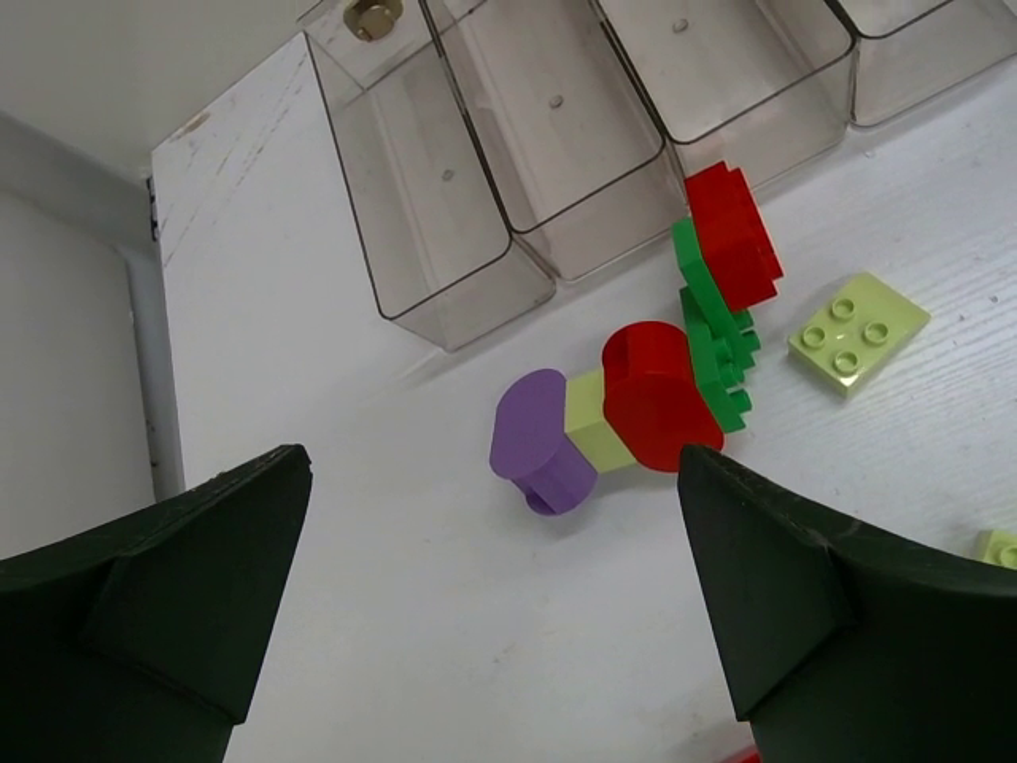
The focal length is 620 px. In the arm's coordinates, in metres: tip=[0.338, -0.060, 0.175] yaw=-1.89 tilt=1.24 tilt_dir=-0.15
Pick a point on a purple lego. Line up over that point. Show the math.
Purple lego: pixel (534, 453)
Where the gripper would land: (653, 521)
Offset right in the image ≈ -0.036 m
Offset up in the image ≈ 0.025 m
Image right, in the arm's axes = (cos(yaw), sin(yaw)) = (cos(-1.89), sin(-1.89)) = (-0.314, -0.949)
Image up, in the arm's axes = (-sin(yaw), cos(yaw)) = (0.949, -0.314)
Move = offset right × image right + offset up × image up = -0.036 × (-0.314, -0.949) + 0.025 × (0.949, -0.314) = (0.035, 0.026) m
New position = tip + move = (0.338, -0.060) + (0.035, 0.026) = (0.373, -0.034) m
Length of the move = √(0.035² + 0.026²) = 0.044 m
Lined up to begin with (within 0.02 m)? 0.044 ≥ 0.02, so no
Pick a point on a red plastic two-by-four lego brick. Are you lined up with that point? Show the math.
Red plastic two-by-four lego brick: pixel (655, 409)
Where the gripper would land: (653, 521)
Offset right in the image ≈ 0.017 m
Offset up in the image ≈ 0.038 m
Image right, in the arm's axes = (cos(yaw), sin(yaw)) = (cos(-1.89), sin(-1.89)) = (-0.314, -0.949)
Image up, in the arm's axes = (-sin(yaw), cos(yaw)) = (0.949, -0.314)
Move = offset right × image right + offset up × image up = 0.017 × (-0.314, -0.949) + 0.038 × (0.949, -0.314) = (0.031, -0.028) m
New position = tip + move = (0.338, -0.060) + (0.031, -0.028) = (0.369, -0.088) m
Length of the move = √(0.031² + (-0.028)²) = 0.042 m
Lined up (within 0.02 m)? 0.042 ≥ 0.02, so no
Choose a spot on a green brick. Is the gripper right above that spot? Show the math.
Green brick: pixel (849, 340)
Where the gripper would land: (653, 521)
Offset right in the image ≈ 0.092 m
Offset up in the image ≈ 0.066 m
Image right, in the arm's axes = (cos(yaw), sin(yaw)) = (cos(-1.89), sin(-1.89)) = (-0.314, -0.949)
Image up, in the arm's axes = (-sin(yaw), cos(yaw)) = (0.949, -0.314)
Move = offset right × image right + offset up × image up = 0.092 × (-0.314, -0.949) + 0.066 × (0.949, -0.314) = (0.034, -0.108) m
New position = tip + move = (0.338, -0.060) + (0.034, -0.108) = (0.372, -0.168) m
Length of the move = √(0.034² + (-0.108)²) = 0.113 m
Lined up (within 0.02 m)? 0.113 ≥ 0.02, so no
